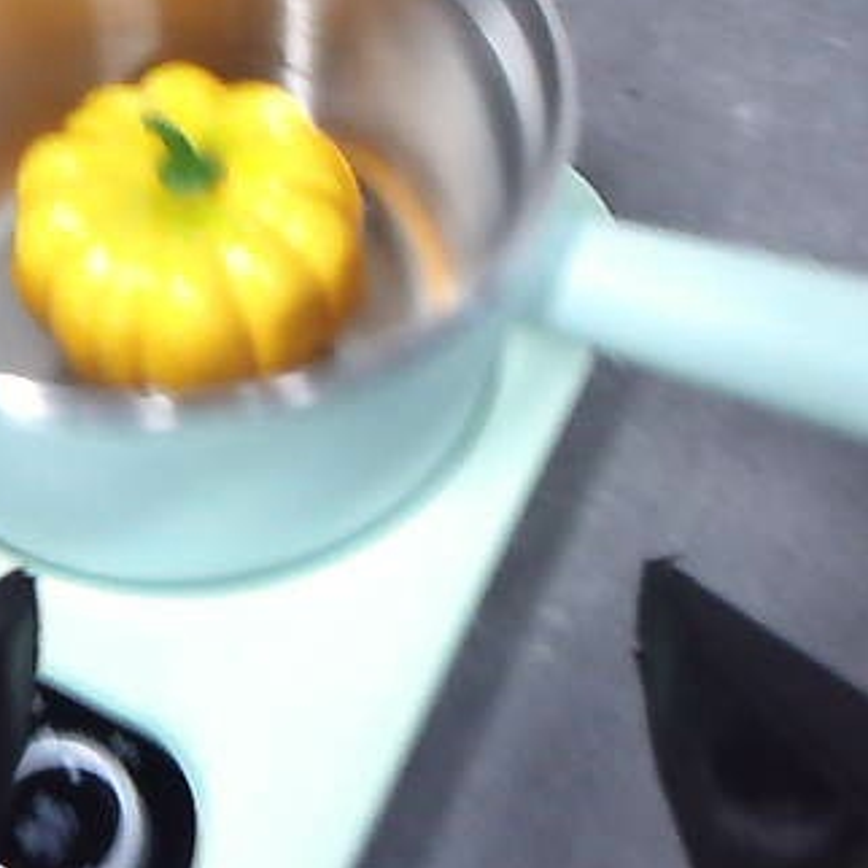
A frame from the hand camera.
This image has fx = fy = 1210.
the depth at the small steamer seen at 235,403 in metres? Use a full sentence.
The camera is separated from the small steamer seen at 235,403 by 0.198 m.
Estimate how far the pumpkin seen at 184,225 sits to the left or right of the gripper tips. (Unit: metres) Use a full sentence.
Taken left-right from the claw, the pumpkin seen at 184,225 is located 0.033 m left.
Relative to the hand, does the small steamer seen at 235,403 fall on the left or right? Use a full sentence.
In the photo, the small steamer seen at 235,403 is found to the left of the gripper.
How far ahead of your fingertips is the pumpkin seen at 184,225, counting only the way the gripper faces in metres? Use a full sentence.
In the gripper's forward direction, the gap from the tips to the pumpkin seen at 184,225 measures 0.145 m.
